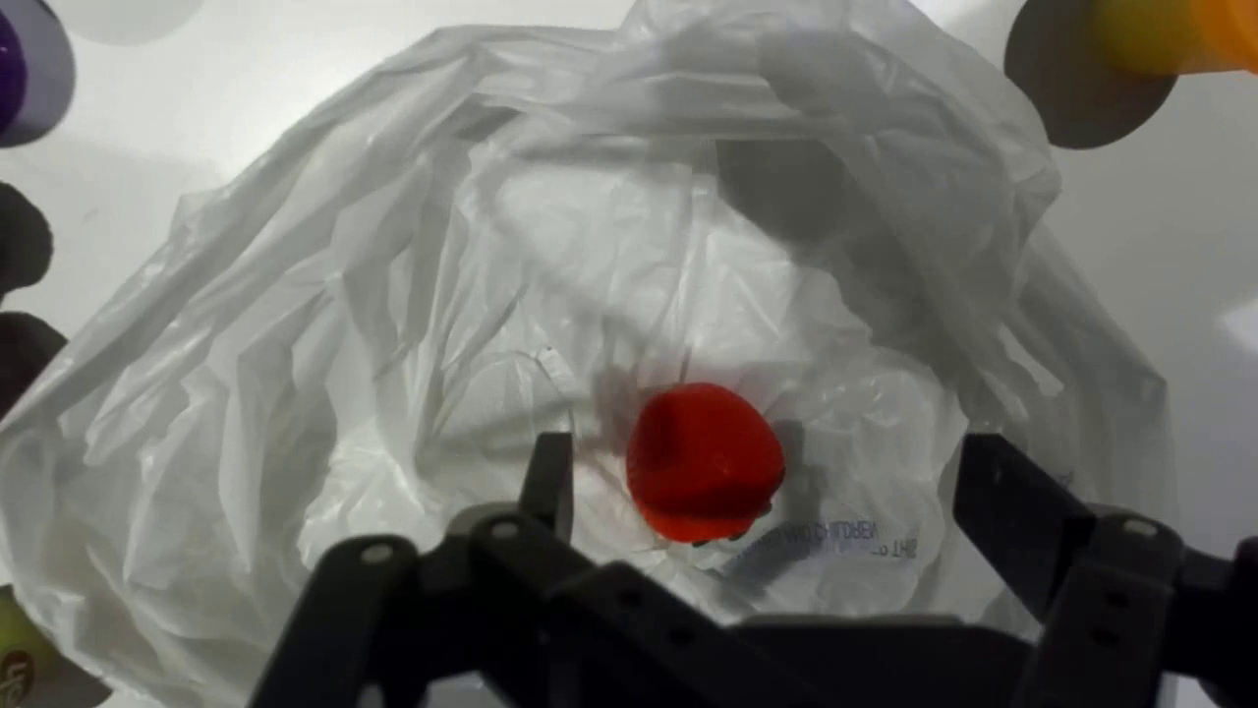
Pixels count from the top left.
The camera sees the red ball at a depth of 7.6 in.
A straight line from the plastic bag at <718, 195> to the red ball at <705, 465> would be 3.1 in long.
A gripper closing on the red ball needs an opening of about 1.8 in.
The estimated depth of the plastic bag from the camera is 8.3 in.
